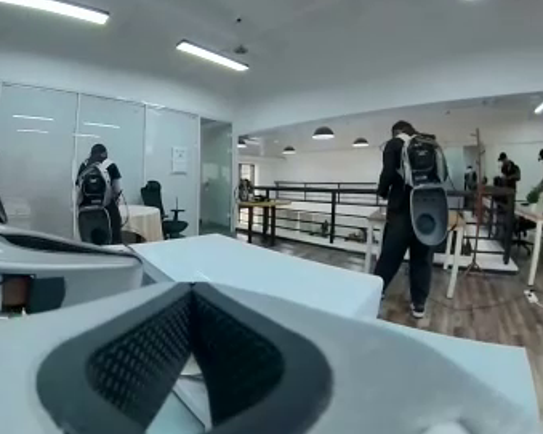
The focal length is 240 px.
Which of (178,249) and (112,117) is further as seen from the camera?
(112,117)

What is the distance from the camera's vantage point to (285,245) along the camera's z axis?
165.48 inches

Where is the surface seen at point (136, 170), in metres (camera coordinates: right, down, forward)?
(-1.987, -0.648, 3.165)

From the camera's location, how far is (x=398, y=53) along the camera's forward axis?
9.743ft

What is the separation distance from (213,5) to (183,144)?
229.6 cm

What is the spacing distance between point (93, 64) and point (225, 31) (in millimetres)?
2124

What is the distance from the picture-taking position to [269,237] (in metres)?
4.416

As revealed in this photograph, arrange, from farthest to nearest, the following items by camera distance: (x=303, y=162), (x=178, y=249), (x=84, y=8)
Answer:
(x=303, y=162) > (x=84, y=8) > (x=178, y=249)

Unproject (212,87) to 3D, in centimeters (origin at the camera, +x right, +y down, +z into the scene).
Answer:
(-102.7, -244.8, 403.1)

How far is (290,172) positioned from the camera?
620.9cm

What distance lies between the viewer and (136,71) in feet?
9.233

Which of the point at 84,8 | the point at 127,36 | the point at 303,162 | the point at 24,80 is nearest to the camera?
the point at 84,8

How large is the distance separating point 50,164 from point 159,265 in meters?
3.120

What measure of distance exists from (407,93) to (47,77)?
4903 mm

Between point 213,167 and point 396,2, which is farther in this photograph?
point 213,167

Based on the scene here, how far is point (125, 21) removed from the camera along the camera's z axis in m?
2.260

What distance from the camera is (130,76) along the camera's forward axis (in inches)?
108.23

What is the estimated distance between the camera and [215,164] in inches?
179.24

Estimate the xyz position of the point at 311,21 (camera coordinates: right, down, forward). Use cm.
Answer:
(81.6, -290.6, 306.4)

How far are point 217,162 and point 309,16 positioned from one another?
3062 millimetres

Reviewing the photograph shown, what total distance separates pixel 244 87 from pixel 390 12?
2.959m

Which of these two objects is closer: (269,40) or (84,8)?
(84,8)

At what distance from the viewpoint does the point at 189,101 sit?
3698 millimetres
